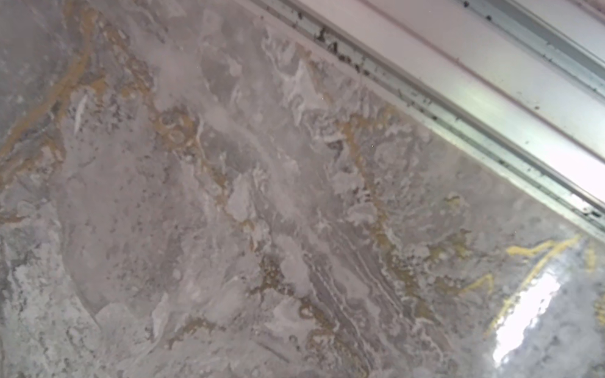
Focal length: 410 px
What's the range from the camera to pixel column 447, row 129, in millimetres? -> 107
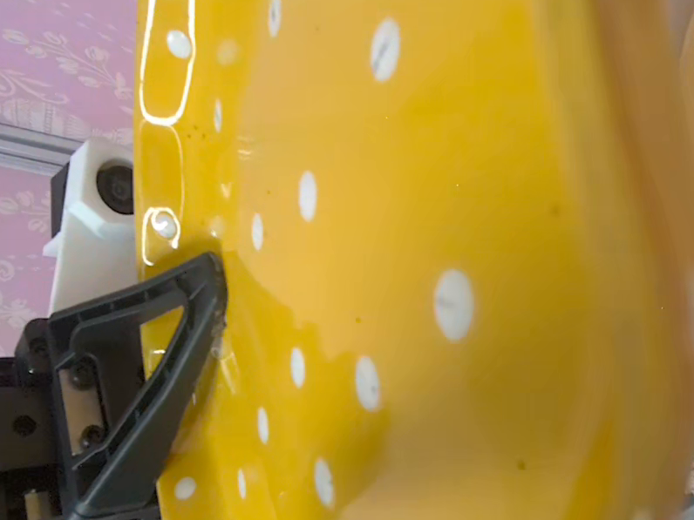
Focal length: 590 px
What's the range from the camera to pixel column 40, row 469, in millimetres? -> 191
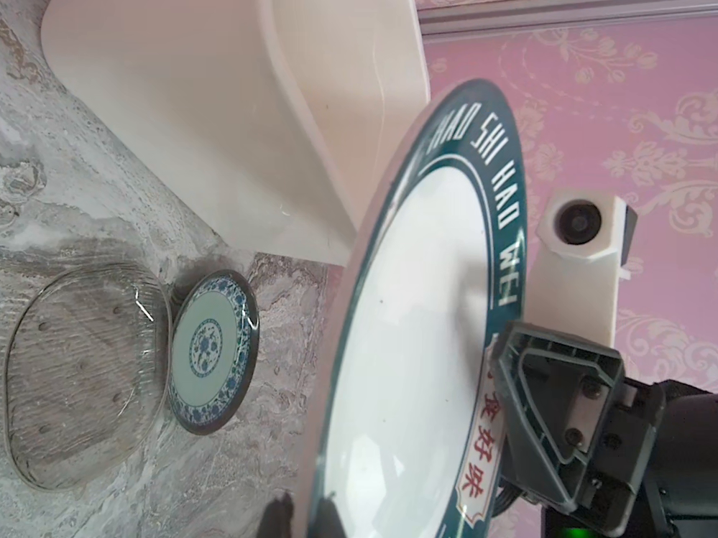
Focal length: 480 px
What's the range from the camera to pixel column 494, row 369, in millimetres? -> 189
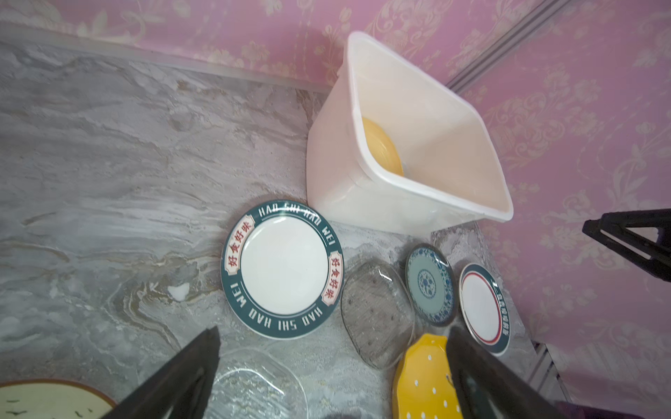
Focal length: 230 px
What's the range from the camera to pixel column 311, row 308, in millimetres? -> 337
